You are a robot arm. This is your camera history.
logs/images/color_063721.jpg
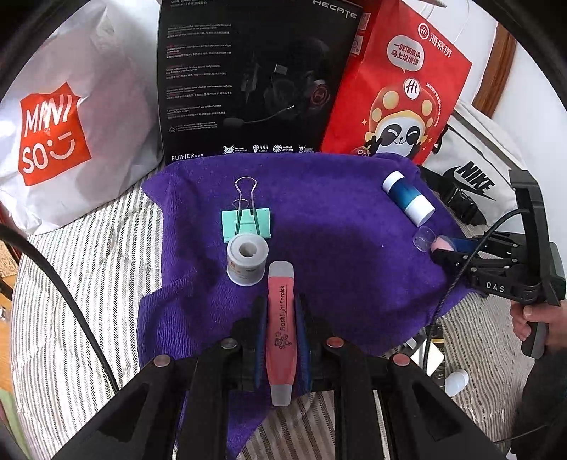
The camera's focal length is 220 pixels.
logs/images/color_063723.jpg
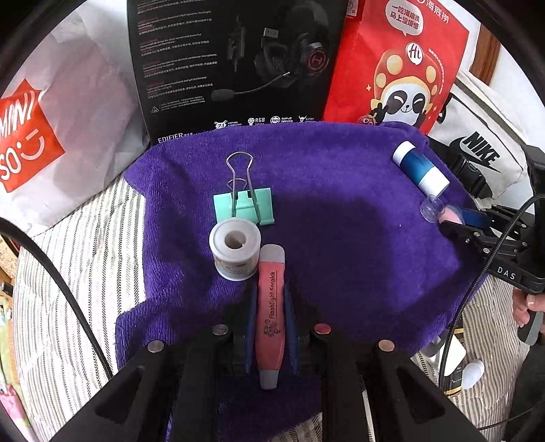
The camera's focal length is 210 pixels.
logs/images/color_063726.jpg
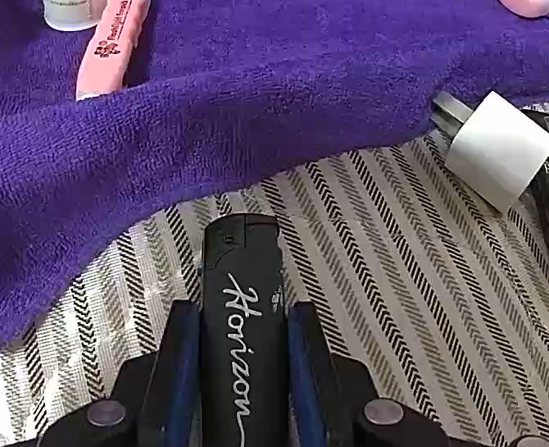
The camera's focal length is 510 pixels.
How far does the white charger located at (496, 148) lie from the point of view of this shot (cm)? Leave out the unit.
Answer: 14.4
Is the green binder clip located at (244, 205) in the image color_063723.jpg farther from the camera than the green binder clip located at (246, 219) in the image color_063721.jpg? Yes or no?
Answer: No.
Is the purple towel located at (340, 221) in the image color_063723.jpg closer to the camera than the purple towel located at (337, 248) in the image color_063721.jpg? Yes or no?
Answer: Yes.
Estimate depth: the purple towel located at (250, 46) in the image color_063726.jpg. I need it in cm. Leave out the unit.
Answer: 18.4
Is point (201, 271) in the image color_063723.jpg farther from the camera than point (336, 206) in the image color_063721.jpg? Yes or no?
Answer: No.
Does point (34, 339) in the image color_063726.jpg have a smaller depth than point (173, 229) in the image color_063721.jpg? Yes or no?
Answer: Yes.
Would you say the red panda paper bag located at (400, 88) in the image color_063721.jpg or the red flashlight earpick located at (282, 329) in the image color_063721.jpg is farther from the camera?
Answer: red panda paper bag
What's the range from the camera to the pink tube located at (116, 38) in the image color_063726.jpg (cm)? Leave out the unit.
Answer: 15.8
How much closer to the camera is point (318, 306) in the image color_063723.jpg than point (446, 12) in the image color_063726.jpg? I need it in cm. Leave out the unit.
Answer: 9.2
